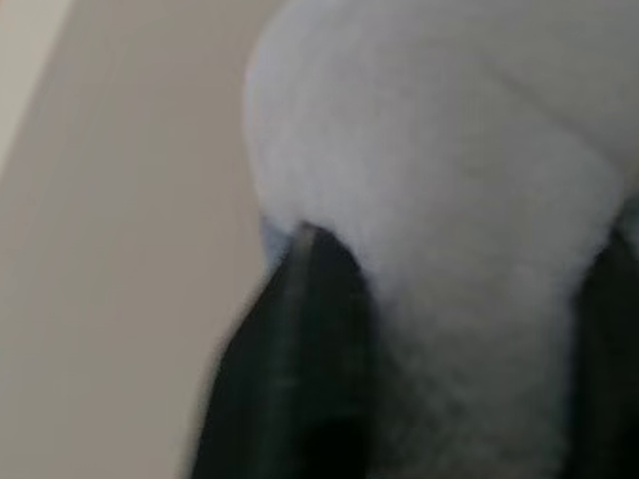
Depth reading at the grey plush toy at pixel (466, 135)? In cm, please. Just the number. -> 7.4
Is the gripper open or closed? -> Partly open, around an object
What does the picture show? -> A blurry close-up of a soft, fuzzy grey-white object between two dark gripper fingers, with a plain beige-grey surface behind.
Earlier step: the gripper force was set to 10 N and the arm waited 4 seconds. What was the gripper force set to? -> 10 N
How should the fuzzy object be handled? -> Grip it gently but firmly, since it looks soft and may squash.
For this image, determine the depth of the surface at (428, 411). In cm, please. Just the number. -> 7.2
